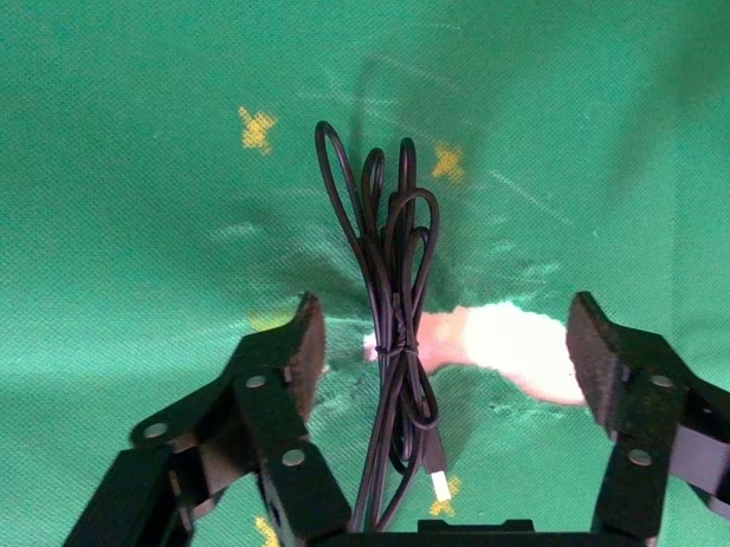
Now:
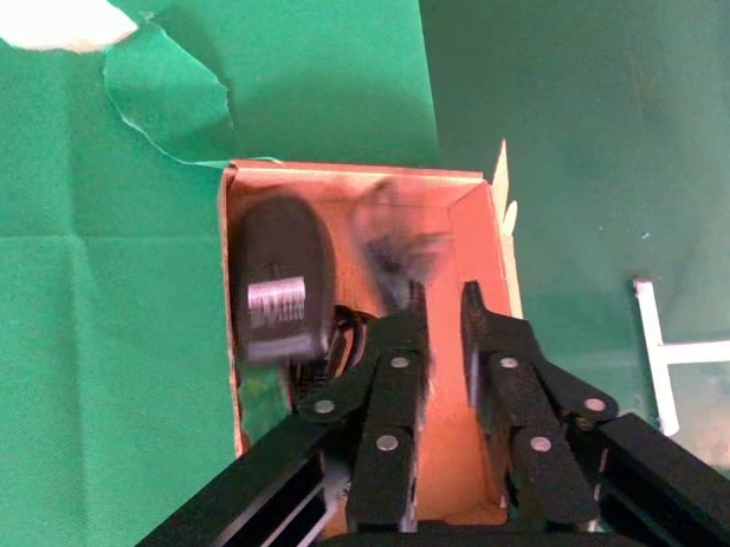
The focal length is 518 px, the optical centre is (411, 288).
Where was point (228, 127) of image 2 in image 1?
out of view
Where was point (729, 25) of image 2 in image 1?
out of view
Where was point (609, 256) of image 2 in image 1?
out of view
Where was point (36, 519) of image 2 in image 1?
[632, 69]
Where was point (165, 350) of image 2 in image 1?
out of view
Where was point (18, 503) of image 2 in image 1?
[618, 44]
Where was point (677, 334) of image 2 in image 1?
out of view
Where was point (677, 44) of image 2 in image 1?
out of view
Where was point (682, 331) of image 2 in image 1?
out of view
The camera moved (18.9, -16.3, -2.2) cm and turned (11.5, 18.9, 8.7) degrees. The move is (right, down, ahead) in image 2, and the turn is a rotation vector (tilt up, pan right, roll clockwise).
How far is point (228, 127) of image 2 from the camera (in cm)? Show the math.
In image 1: out of view, so can't triangulate
Depth ≈ 33.6 cm
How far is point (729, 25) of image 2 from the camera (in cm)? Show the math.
In image 1: out of view, so can't triangulate
Depth ≈ 226.8 cm
